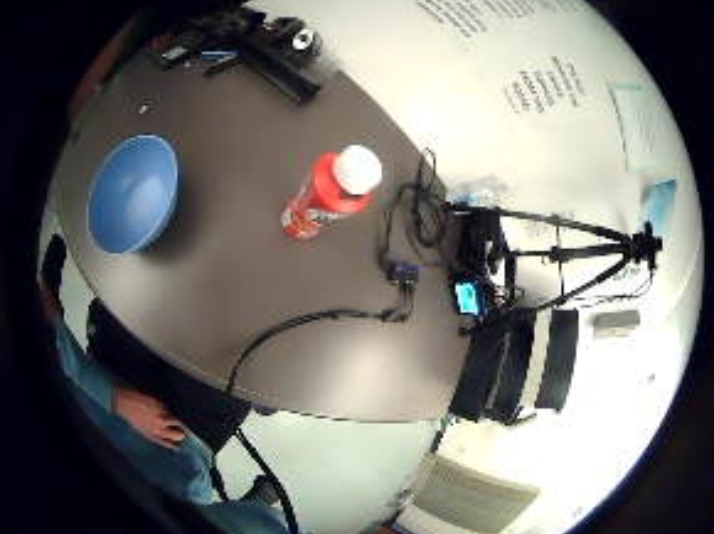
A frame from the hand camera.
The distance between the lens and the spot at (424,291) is 48 centimetres.
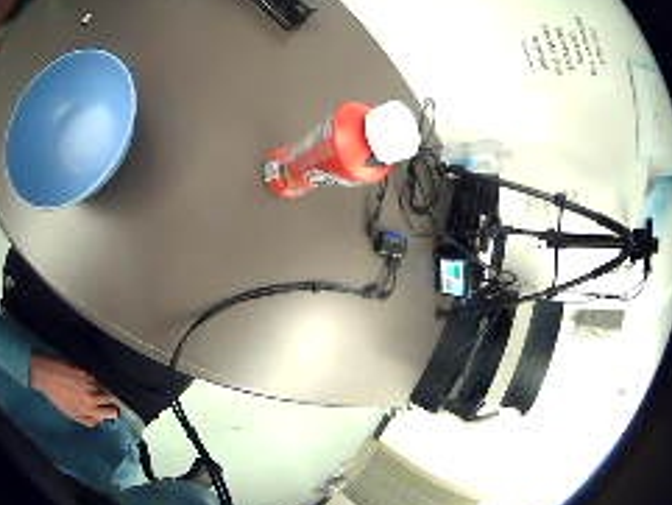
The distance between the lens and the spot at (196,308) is 22 centimetres.
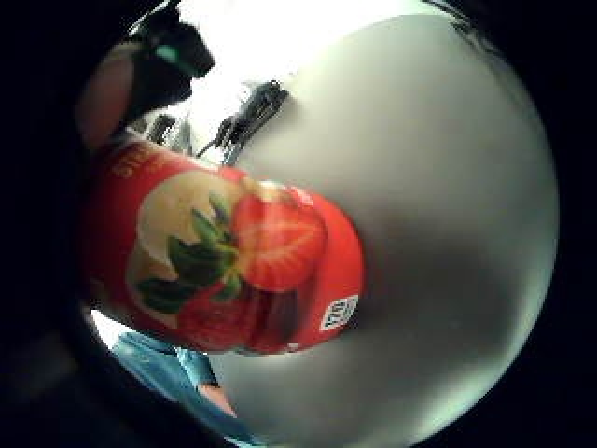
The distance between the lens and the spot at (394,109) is 11 centimetres.
